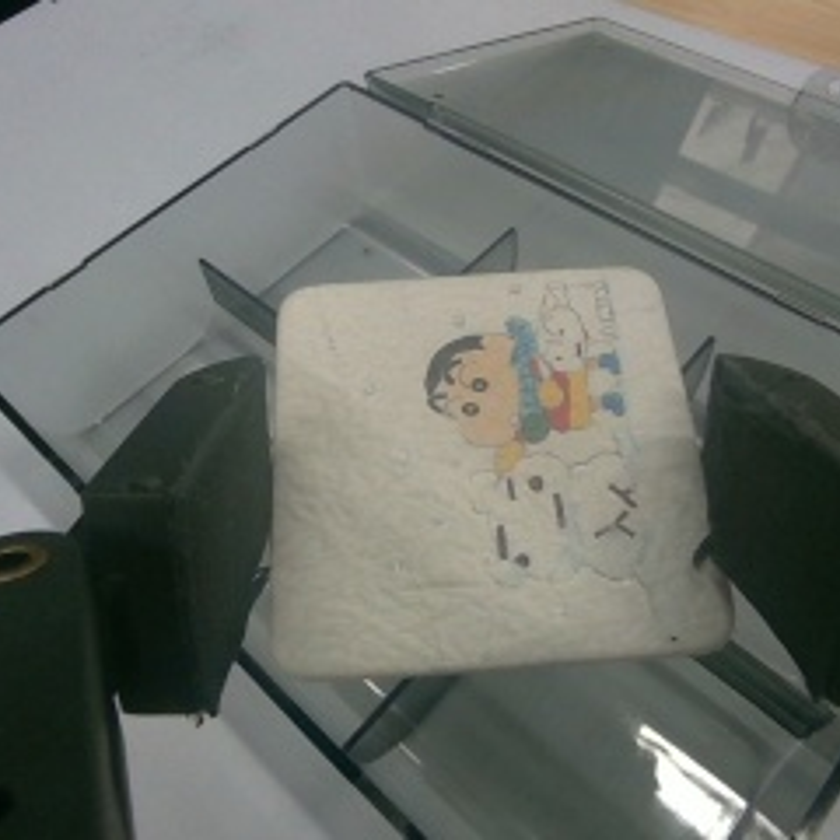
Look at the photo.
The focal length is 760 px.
- Do you know how wide the small square white card located at column 491, row 502 is?
- ~5.2 centimetres
